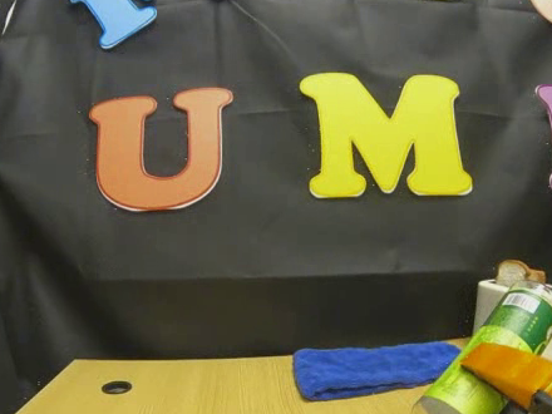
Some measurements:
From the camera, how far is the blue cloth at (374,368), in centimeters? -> 58.3 cm
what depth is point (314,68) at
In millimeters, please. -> 804 mm
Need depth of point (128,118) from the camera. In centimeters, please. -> 80.3 cm
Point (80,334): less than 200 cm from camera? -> Yes
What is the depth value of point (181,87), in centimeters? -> 81.9 cm
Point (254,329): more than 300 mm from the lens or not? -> Yes
